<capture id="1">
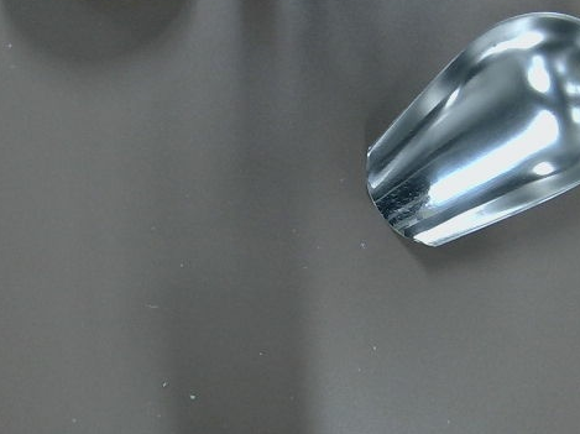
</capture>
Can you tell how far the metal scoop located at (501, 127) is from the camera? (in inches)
Its depth is about 12.8 inches.
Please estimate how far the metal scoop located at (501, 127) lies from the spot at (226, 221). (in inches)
Around 6.8 inches.
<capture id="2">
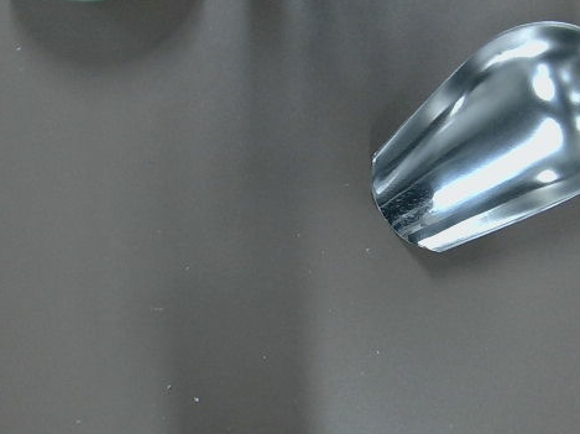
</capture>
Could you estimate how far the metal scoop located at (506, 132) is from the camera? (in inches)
About 12.9 inches.
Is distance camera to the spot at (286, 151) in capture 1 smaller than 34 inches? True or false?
True
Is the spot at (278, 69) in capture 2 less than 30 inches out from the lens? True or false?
True
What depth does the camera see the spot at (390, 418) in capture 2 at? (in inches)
The spot at (390, 418) in capture 2 sits about 13.7 inches away.
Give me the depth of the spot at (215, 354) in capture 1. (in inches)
Its depth is about 14.2 inches.
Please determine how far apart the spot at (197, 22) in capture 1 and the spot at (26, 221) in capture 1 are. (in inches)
Best guess: 6.8 inches.
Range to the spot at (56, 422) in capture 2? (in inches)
14.5 inches from the camera.
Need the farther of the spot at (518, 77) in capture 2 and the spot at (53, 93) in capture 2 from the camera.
The spot at (53, 93) in capture 2, it's more distant.
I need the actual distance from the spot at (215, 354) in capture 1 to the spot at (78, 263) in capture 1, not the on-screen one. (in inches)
Straight line: 4.3 inches.
